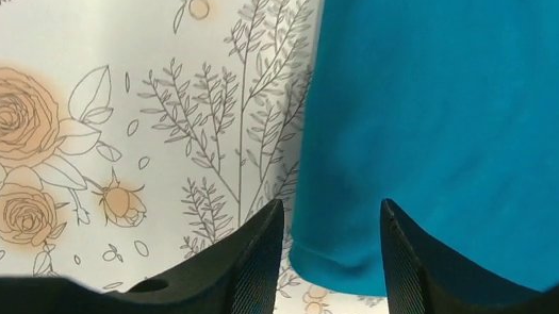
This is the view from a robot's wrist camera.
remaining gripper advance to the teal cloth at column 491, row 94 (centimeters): 6
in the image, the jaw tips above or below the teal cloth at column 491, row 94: below
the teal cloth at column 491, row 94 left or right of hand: right
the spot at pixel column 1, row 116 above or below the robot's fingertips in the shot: above
